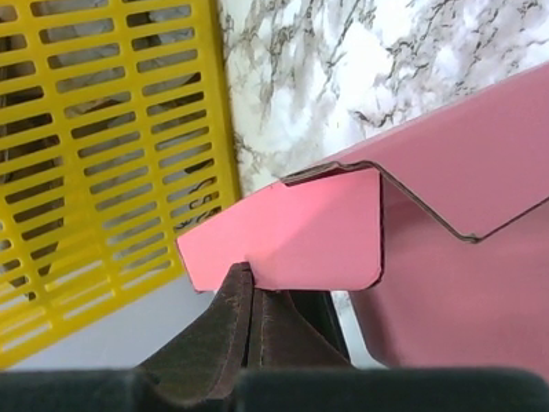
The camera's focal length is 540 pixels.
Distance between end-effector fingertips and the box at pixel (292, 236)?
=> 2.9 cm
